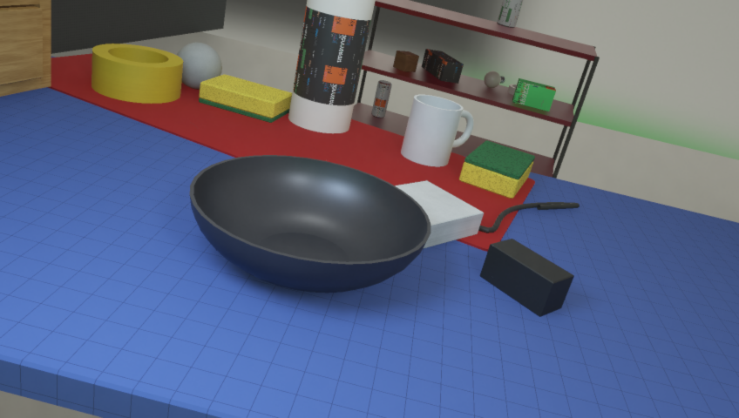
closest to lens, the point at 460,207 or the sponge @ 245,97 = The point at 460,207.
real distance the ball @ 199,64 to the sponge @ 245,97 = 95 mm.
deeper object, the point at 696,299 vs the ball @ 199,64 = The ball @ 199,64.
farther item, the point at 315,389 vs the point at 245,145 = The point at 245,145.
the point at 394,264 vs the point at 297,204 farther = The point at 297,204.
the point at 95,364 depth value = 364 mm.
